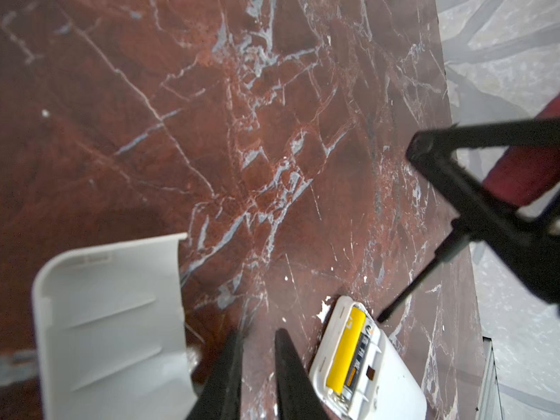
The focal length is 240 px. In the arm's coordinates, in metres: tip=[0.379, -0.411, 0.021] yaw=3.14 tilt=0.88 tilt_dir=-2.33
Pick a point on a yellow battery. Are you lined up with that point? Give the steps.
Yellow battery: at (344, 353)
Going straight down, the gripper lands at: (242, 338)
Error right in the picture ≈ 0.057 m
Error up in the picture ≈ -0.017 m
Picture right, in the arm's axes = (cos(yaw), sin(yaw)) = (cos(3.14), sin(3.14)) = (-1.000, 0.002)
Picture up, in the arm's axes = (-sin(yaw), cos(yaw)) = (-0.002, -1.000)
Move = error right · picture right + error up · picture up = 0.057 · (-1.000, 0.002) + (-0.017) · (-0.002, -1.000) = (-0.057, 0.017) m
Target = tip + move = (0.379, -0.411) + (-0.057, 0.017) = (0.322, -0.394) m
Length of the move = √((-0.057)² + 0.017²) = 0.059 m
Lined up (within 0.02 m)? 0.059 ≥ 0.02, so no
